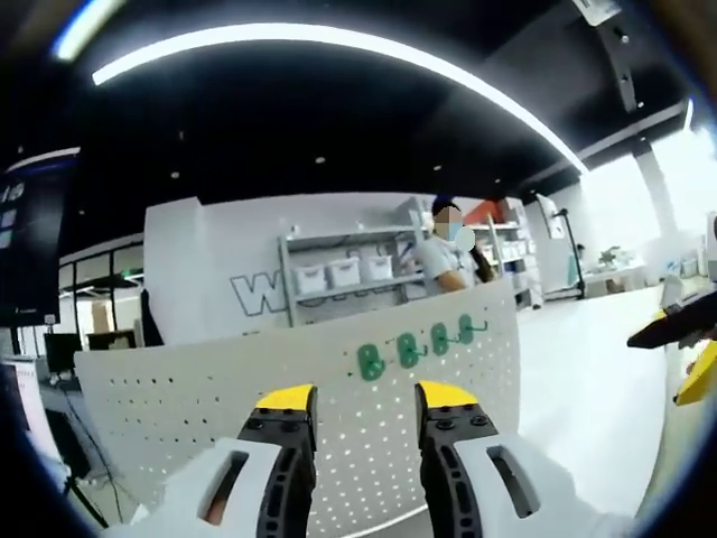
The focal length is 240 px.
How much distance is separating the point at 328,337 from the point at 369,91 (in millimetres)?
2176

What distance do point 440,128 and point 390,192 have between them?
1.29 meters

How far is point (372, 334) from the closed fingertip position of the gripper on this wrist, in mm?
144

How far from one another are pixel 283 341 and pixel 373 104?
227.4 cm

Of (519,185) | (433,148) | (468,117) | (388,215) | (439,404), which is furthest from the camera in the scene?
(519,185)

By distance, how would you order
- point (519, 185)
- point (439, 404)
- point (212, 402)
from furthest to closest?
point (519, 185) → point (212, 402) → point (439, 404)

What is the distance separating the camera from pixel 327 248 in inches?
110.49

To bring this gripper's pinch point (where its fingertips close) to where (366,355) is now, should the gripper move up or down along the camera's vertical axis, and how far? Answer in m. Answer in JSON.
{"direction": "down", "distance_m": 0.042}

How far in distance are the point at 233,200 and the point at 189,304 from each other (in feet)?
4.42

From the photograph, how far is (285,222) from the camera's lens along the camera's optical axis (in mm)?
2608

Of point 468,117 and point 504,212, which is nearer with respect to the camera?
point 468,117

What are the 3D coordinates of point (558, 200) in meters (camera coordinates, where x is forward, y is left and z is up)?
(3.807, -4.436, 1.680)

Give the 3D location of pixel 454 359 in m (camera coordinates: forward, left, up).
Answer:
(0.302, -0.130, -0.119)

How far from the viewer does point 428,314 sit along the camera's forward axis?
297mm

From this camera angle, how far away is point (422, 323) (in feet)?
0.96

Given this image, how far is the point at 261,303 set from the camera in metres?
2.51

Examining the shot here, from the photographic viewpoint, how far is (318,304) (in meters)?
2.69

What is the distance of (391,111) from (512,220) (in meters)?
3.43

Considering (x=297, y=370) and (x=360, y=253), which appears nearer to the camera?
(x=297, y=370)

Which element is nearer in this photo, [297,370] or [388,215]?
[297,370]

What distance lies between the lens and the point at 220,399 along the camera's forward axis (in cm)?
19.6

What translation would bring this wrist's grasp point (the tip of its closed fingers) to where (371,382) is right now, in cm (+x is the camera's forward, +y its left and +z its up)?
(13.3, -1.4, -7.5)

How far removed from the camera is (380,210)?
10.802ft

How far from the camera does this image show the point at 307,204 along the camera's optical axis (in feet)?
9.43

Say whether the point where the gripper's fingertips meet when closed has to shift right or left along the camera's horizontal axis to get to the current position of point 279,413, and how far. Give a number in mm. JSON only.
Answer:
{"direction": "left", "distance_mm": 29}

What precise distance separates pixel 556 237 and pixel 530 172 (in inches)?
116.53

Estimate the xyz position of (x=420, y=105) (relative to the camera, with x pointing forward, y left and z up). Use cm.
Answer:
(187.9, -58.2, 167.1)
